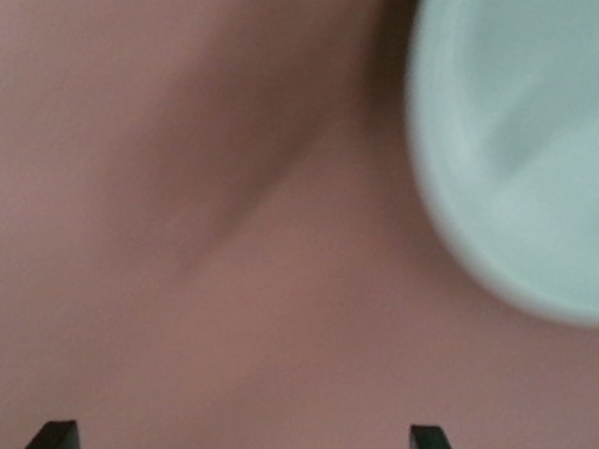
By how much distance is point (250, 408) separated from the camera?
0.908 ft

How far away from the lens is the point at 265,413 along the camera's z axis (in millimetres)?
279

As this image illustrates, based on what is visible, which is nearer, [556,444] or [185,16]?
[185,16]

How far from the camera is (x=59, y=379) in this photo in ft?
0.841

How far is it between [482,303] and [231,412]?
112 millimetres

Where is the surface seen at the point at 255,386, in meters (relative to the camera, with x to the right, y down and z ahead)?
(-0.018, 0.066, 0.272)

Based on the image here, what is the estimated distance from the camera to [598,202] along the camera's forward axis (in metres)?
0.254

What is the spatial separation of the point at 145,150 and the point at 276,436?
13.7 cm

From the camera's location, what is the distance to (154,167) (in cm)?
22.7

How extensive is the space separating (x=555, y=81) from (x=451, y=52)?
43 mm

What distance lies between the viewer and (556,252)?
0.252m

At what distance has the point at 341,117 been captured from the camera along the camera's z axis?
0.753ft

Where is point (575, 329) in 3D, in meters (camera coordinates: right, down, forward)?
(0.119, 0.045, 0.287)

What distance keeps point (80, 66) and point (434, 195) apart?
0.120m

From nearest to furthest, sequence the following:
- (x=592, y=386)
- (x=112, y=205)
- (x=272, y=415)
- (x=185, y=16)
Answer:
1. (x=185, y=16)
2. (x=112, y=205)
3. (x=272, y=415)
4. (x=592, y=386)

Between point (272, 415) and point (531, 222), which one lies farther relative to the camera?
point (272, 415)

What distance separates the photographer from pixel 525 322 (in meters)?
0.281

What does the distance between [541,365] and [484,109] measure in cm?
12.7

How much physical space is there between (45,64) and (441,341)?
185 millimetres

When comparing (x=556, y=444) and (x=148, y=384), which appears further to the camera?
(x=556, y=444)

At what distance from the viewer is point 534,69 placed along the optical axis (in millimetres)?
228

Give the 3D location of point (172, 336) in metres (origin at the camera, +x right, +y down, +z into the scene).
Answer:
(-0.049, 0.043, 0.256)

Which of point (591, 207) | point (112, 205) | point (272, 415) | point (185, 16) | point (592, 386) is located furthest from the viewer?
point (592, 386)
